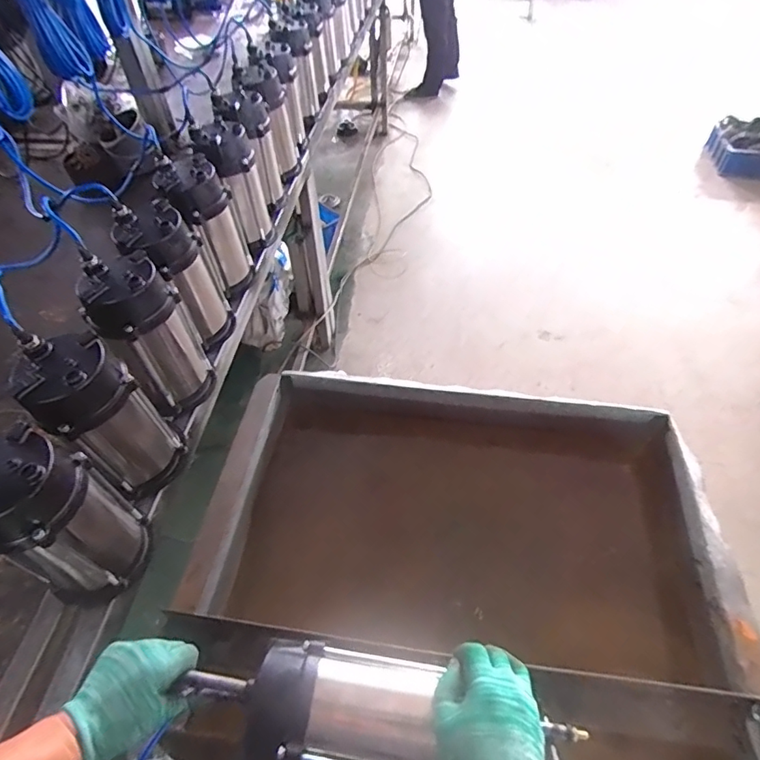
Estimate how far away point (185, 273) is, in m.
0.82
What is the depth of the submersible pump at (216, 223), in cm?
97.9
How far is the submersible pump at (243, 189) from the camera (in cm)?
107.4
